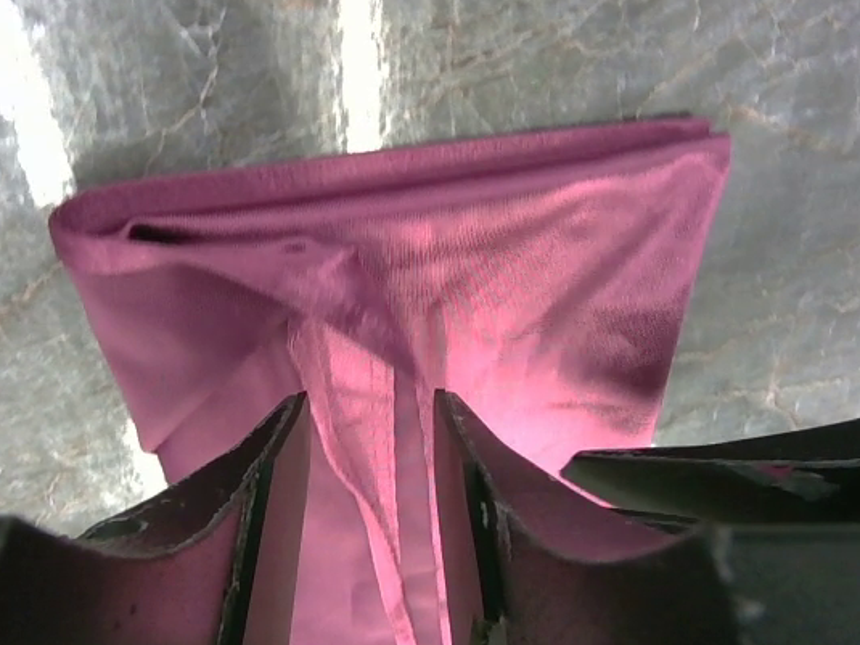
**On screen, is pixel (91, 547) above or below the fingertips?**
Below.

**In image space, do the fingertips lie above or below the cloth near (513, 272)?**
Below.

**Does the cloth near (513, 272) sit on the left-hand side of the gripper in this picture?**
No.

